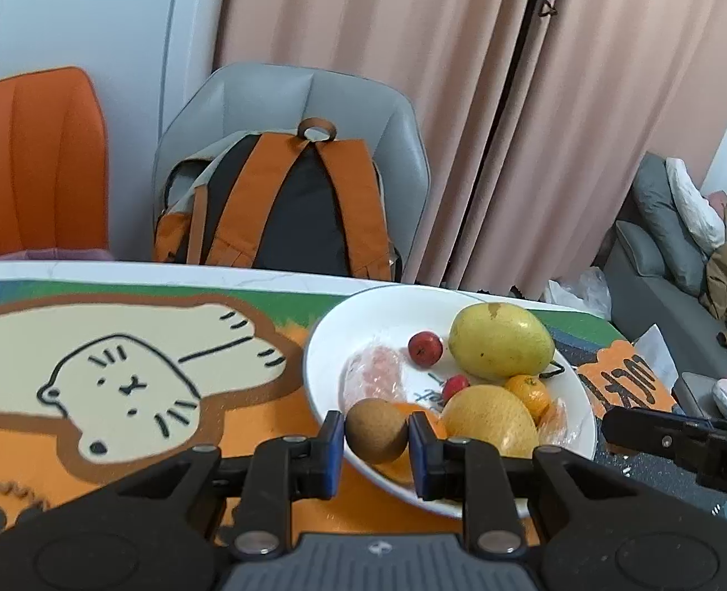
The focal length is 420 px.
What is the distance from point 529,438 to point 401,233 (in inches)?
19.89

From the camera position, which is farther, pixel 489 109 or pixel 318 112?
pixel 489 109

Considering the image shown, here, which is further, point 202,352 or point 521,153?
point 521,153

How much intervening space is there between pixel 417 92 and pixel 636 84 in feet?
3.206

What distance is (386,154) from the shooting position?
0.663 metres

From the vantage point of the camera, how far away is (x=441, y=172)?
143.4 cm

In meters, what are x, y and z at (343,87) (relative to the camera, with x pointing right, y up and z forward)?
(-0.038, 0.376, 0.678)

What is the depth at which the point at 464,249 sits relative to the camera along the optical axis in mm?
1640

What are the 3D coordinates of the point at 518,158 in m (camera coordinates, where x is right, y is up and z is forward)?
(0.572, 0.519, 1.414)

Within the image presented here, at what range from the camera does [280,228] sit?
563 mm

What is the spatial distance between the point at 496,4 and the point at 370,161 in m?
0.974

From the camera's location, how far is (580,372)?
0.352m

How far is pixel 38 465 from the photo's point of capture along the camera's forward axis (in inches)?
6.77

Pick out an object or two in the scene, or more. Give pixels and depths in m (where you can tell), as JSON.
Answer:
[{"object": "small round brown fruit", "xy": [377, 438], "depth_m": 0.134}, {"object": "big yellow-green fruit", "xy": [499, 341], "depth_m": 0.273}, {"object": "grey chair", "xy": [366, 113], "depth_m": 0.669}, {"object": "orange-and-black backpack", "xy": [282, 208], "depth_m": 0.573}, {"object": "white plate", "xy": [327, 336], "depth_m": 0.269}, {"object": "orange chair", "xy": [21, 163]}]

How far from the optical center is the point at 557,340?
1.280ft

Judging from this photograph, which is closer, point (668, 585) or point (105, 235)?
point (668, 585)

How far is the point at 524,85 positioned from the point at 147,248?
1.302 metres

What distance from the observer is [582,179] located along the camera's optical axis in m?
1.536
